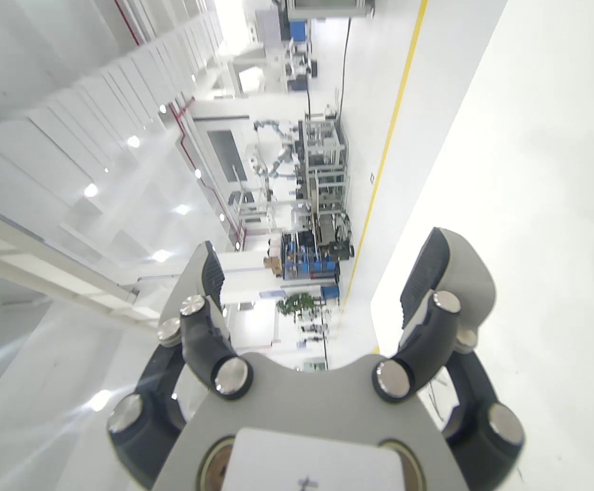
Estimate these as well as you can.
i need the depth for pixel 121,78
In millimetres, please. Roughly 3325 mm.
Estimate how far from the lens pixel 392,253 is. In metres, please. Roughly 2.219 m.
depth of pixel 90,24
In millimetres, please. Maybe 3368 mm.
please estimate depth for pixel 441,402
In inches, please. That's 15.3 in.
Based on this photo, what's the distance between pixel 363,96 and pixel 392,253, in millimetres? About 2114 mm, straight-line.
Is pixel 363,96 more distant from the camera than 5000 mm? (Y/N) N
